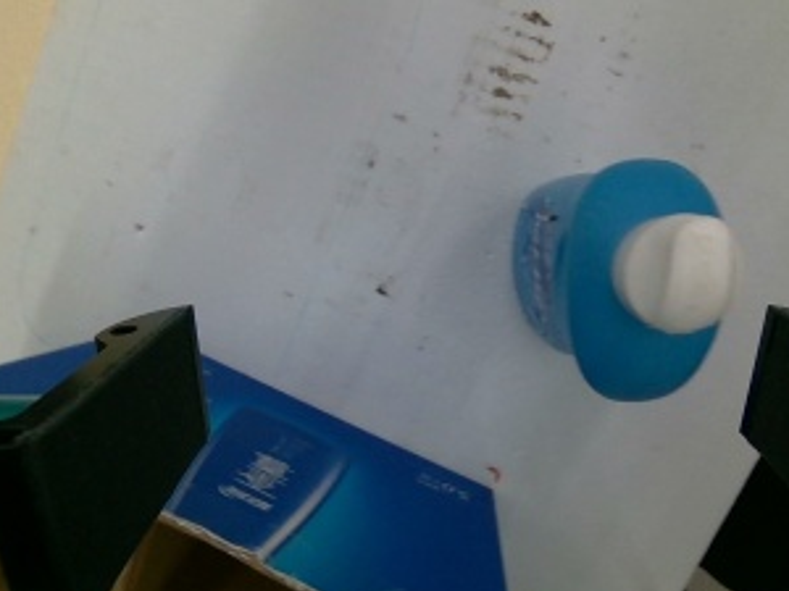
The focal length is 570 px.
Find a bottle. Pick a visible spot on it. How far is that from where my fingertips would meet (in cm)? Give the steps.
Where the fingertips would meet: pixel (472, 353), depth ~ 11.4 cm
Bottle: pixel (635, 277), depth ~ 15.9 cm
Forward = object depth - fingertip depth = 15.9 - 11.4 = 4.5 cm
Right of the fingertips ~ 4.9 cm
Down from the fingertips ~ -1.8 cm
Distance = sqrt(forward**2 + right**2 + down**2) = sqrt(4.5**2 + 4.9**2 + (-1.8)**2) = 6.9 cm
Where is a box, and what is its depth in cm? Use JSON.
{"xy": [327, 513], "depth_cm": 25.2}
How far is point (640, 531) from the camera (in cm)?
36.4
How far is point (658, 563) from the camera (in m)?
0.366
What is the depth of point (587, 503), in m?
0.363
